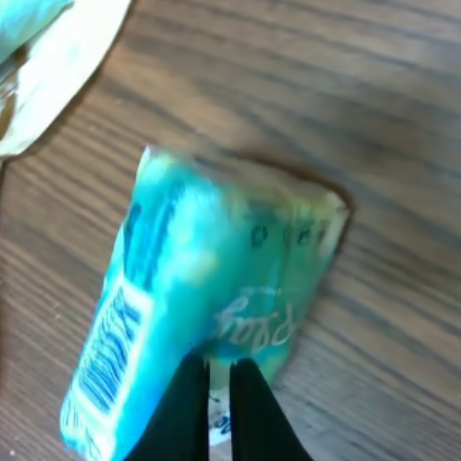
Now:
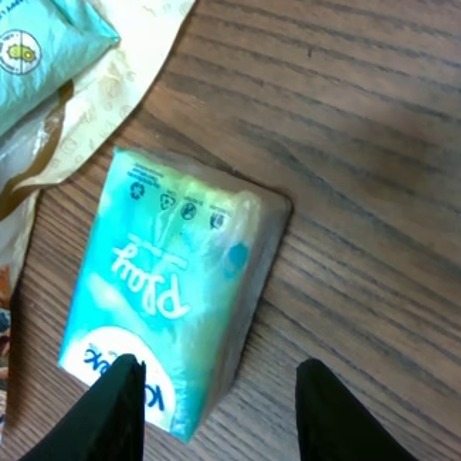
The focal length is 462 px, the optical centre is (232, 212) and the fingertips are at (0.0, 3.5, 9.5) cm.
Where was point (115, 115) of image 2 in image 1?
[73, 81]
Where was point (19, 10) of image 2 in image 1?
out of view
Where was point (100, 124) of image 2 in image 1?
[57, 90]
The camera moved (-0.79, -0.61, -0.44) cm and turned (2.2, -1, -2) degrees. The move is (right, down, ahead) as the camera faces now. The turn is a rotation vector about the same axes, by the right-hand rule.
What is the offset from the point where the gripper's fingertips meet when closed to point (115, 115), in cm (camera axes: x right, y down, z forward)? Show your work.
Same point in image 1: (73, 81)
Lens distortion: small
Corrected for the turn = (73, 81) rotated by (-2.2, 1, 2) degrees = (88, 95)
Disparity in x = 88 − 115 = -27 px
Pixels from centre = 88 − 232 = -144 px
Depth = (focal length × move right − pixels from centre × move ahead) ÷ disparity = (462 × (-0.79) − (-144) × (-0.44)) ÷ (-27) = (-364.98 − 63.36) ÷ (-27) = -428.34 ÷ (-27) = 15.9 cm
Right of the camera = (x − centre x) × depth ÷ focal length = (115 − 232) × 15.9 ÷ 462 = -4.0 cm
Down from the camera = (y − centre y) × depth ÷ focal length = (115 − 212) × 15.9 ÷ 462 = -3.3 cm
Offset = (right, down, depth) − fingertips = (-4.0, -3.3, 15.9) − (0.0, 3.5, 9.5) = (-4.0, -6.8, 6.4) cm
Between the fingers? no
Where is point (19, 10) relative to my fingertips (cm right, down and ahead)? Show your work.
Same point in image 1: out of view, so can't triangulate
Estimated depth ≈ 13.5 cm
Right of the camera = (x − centre x) × depth ÷ focal length = (19 − 232) × 13.5 ÷ 462 = -6.2 cm
Down from the camera = (y − centre y) × depth ÷ focal length = (10 − 212) × 13.5 ÷ 462 = -5.9 cm
Offset = (right, down, depth) − fingertips = (-6.2, -5.9, 13.5) − (0.0, 3.5, 9.5) = (-6.2, -9.4, 4.0) cm
Between the fingers? no
